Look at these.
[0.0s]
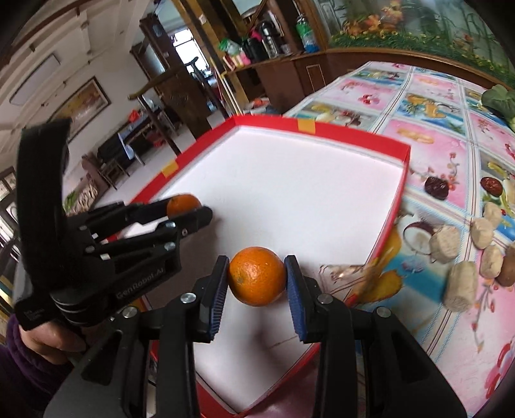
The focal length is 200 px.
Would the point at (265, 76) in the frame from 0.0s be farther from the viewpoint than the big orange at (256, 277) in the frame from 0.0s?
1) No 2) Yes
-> 2
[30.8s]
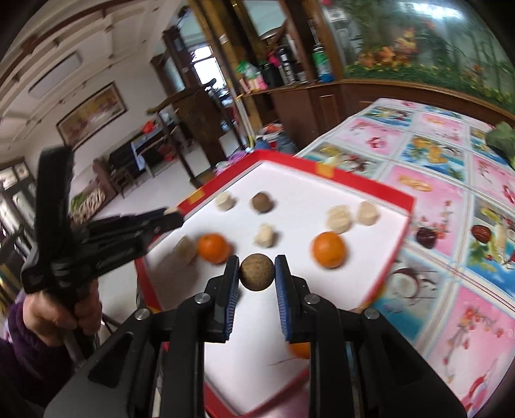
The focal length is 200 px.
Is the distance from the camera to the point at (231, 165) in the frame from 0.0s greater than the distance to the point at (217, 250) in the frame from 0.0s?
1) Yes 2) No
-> 1
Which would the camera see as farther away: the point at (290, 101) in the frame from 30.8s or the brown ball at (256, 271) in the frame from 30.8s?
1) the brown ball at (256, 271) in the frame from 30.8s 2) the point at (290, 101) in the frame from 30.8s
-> 2
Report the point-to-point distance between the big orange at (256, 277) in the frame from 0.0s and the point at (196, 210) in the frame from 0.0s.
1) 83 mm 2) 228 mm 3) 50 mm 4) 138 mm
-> 1
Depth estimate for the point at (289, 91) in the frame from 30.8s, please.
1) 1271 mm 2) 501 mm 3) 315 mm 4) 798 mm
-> 1
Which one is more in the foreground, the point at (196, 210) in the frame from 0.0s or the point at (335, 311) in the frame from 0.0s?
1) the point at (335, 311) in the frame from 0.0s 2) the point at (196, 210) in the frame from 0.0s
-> 1
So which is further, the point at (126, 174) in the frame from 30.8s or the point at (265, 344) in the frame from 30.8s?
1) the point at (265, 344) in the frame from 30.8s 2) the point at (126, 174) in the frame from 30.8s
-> 2
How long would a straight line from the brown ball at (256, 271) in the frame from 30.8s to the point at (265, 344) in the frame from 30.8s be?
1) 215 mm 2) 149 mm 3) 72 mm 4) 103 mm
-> 3
